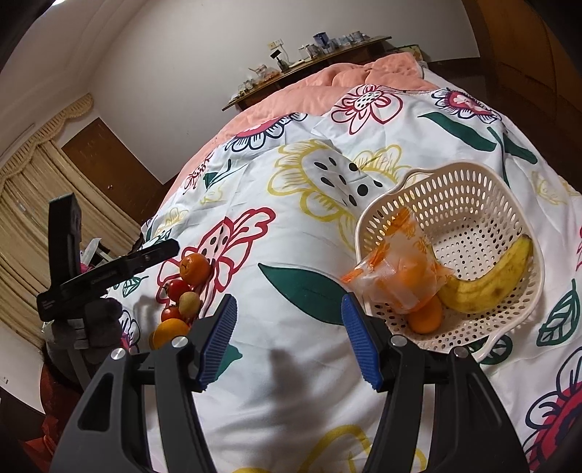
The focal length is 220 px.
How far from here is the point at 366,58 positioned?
158.5 cm

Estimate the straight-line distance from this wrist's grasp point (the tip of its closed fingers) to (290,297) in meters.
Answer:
0.03

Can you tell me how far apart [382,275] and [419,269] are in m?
0.03

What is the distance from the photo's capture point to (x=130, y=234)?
2894 millimetres

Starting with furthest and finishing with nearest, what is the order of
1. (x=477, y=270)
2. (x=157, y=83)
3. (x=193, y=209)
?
1. (x=157, y=83)
2. (x=193, y=209)
3. (x=477, y=270)

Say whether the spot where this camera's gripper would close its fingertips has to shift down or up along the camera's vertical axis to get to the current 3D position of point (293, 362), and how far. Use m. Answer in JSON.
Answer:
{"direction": "down", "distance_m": 0.039}

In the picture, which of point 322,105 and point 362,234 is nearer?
point 362,234

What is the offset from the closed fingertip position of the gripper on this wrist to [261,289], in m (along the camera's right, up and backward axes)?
(-0.023, -0.002, -0.042)

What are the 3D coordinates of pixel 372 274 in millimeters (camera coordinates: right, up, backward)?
(66, -28, -168)

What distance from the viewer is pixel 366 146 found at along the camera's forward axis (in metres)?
0.36

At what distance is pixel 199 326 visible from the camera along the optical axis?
0.293ft

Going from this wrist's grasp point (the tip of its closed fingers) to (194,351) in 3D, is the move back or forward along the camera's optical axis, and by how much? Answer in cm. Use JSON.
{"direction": "back", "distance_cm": 5.5}

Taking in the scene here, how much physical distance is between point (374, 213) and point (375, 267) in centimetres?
8.0

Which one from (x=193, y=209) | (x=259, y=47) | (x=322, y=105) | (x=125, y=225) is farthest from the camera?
(x=125, y=225)

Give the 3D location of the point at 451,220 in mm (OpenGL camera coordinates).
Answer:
(187, 23, -208)

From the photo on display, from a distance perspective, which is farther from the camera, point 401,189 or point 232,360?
point 401,189

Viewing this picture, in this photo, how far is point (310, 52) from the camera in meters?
1.70

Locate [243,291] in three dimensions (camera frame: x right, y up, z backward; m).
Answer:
(-0.037, -0.042, -0.178)

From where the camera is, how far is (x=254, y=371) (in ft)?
0.40

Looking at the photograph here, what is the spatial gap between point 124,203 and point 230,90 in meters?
2.40

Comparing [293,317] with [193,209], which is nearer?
[293,317]

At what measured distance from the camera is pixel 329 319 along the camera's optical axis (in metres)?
0.15

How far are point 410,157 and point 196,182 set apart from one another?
61.6 cm

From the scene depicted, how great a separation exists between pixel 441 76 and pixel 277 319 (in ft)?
9.40

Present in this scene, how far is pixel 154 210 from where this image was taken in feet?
11.24

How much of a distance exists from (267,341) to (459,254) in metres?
0.21

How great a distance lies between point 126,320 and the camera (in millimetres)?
263
